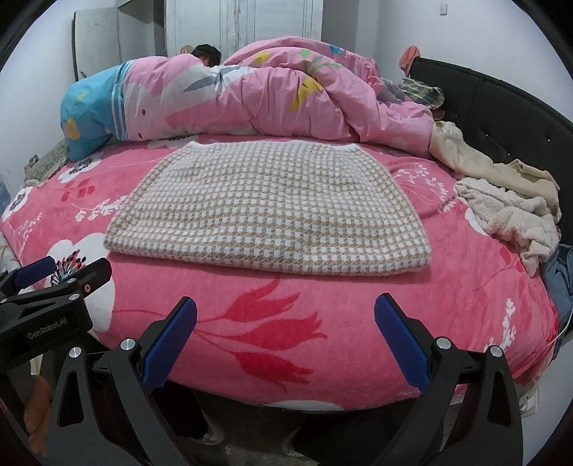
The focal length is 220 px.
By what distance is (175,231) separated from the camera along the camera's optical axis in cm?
27.3

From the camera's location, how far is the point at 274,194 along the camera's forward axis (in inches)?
11.76

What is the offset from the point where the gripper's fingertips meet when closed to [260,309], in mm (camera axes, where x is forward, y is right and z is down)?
(101, -27, 42)

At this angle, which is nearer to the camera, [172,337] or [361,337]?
[172,337]

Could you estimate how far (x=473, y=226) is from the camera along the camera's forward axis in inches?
12.95

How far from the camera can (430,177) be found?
1.467ft

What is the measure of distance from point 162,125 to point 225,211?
48.1 cm

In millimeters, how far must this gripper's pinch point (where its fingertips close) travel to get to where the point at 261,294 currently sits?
119

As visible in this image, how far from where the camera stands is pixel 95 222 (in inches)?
12.08

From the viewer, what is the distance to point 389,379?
0.18 m

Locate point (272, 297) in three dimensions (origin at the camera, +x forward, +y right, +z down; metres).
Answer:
(0.239, -0.013, 0.067)

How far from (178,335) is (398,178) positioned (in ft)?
1.54

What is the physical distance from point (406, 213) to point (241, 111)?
0.46m

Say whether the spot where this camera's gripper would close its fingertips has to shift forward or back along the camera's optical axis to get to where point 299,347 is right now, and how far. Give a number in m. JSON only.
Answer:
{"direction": "forward", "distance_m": 0.077}

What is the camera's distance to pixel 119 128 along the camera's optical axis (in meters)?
0.53

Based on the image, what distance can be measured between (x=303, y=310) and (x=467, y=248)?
0.31 metres

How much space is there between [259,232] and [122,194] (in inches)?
13.48

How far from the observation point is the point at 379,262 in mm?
247

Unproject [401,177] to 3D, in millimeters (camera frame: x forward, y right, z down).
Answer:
(414, 251, -128)

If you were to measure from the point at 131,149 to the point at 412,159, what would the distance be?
2.817ft

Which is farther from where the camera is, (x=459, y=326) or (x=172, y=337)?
(x=459, y=326)

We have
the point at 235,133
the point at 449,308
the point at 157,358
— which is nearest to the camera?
the point at 157,358

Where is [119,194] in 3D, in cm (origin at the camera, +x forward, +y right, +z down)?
(36.7, -35.2, -9.0)

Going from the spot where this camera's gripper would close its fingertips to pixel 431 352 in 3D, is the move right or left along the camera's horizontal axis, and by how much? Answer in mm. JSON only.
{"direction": "right", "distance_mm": 51}

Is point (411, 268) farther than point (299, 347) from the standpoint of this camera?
Yes

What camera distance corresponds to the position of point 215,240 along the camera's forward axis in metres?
0.26

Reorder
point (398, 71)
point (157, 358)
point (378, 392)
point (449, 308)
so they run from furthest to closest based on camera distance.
point (398, 71), point (449, 308), point (378, 392), point (157, 358)
